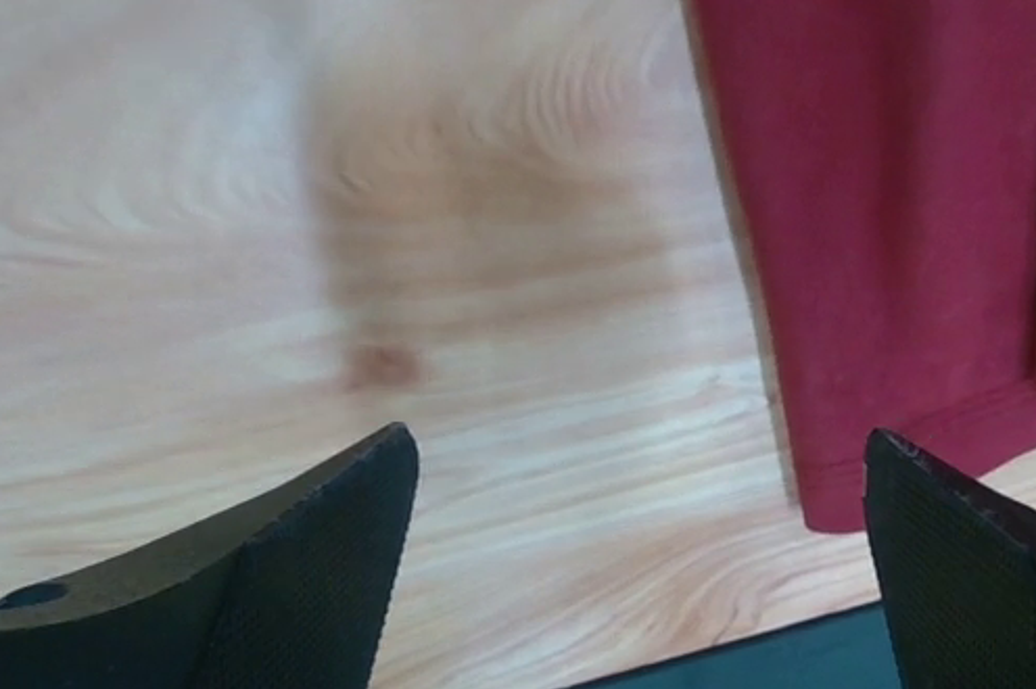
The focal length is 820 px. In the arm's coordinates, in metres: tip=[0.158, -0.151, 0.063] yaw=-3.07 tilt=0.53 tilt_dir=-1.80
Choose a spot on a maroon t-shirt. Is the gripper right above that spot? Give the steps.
Maroon t-shirt: at (1001, 57)
Spot straight below the gripper: (596, 342)
Offset right in the picture ≈ 0.096 m
Offset up in the picture ≈ 0.068 m
Picture right, in the arm's axes = (cos(yaw), sin(yaw)) = (cos(-3.07), sin(-3.07)) = (-0.997, -0.072)
Picture up, in the arm's axes = (-sin(yaw), cos(yaw)) = (0.072, -0.997)
Move = offset right × picture right + offset up × picture up = 0.096 × (-0.997, -0.072) + 0.068 × (0.072, -0.997) = (-0.091, -0.075) m
Target = tip + move = (0.158, -0.151) + (-0.091, -0.075) = (0.067, -0.226) m
Length of the move = √((-0.091)² + (-0.075)²) = 0.118 m
Lined up (within 0.02 m)? 0.118 ≥ 0.02, so no
